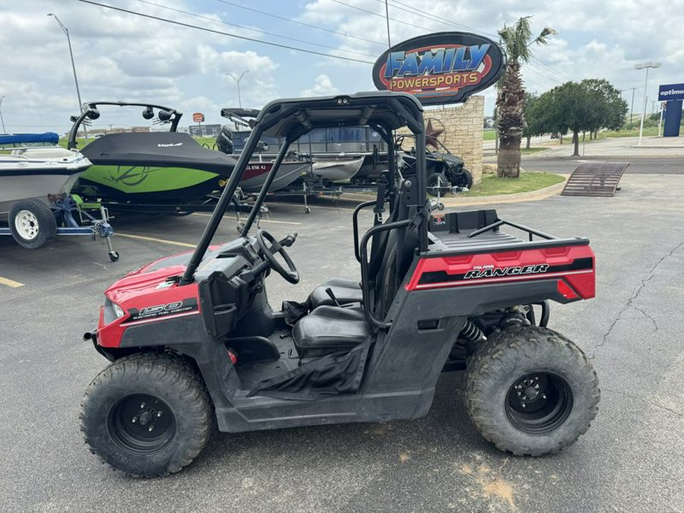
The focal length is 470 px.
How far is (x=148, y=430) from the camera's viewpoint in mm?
2775

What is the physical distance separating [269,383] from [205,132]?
1513 inches

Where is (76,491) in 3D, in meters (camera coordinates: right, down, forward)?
(-1.47, 1.30, 2.58)

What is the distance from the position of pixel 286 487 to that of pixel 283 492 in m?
0.03

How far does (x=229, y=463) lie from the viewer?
2.76 meters

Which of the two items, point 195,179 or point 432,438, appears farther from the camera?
point 195,179

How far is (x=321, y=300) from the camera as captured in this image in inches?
134

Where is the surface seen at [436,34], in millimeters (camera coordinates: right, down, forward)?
(3064, -7187, 15117)

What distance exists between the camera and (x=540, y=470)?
8.55ft

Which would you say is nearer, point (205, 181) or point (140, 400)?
point (140, 400)

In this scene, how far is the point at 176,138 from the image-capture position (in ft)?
31.2

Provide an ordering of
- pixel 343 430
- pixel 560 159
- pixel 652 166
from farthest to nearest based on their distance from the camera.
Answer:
1. pixel 560 159
2. pixel 652 166
3. pixel 343 430

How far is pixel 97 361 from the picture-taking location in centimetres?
412

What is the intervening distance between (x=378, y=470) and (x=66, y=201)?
747 cm

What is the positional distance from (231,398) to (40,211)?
5.97 metres

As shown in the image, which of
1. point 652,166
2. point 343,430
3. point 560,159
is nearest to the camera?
point 343,430

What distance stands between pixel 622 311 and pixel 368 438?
11.2ft

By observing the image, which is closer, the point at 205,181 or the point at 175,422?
the point at 175,422

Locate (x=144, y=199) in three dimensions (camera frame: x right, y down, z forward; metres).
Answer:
(-4.19, -1.21, 9.91)

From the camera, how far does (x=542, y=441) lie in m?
2.68

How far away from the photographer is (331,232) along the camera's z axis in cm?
947

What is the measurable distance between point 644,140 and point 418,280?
154ft

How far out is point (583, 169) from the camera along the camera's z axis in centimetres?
1508
